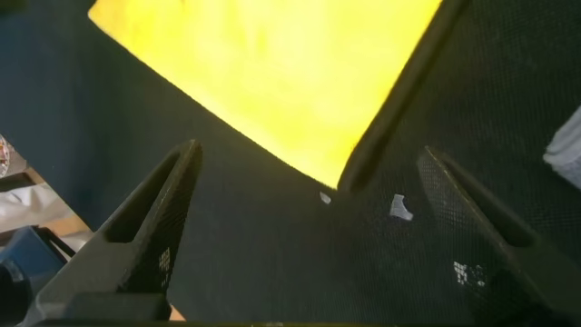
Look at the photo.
Tell me if point (155, 144) is farther away than point (347, 240). Return a boolean. Answer: true
Please compute the straight-line distance between point (443, 34) and point (421, 74). Answer: 0.8 inches
What is the distance between the camera and point (411, 207)? Answer: 6.7 inches
What's the range from the camera to point (443, 34)? Answer: 5.9 inches
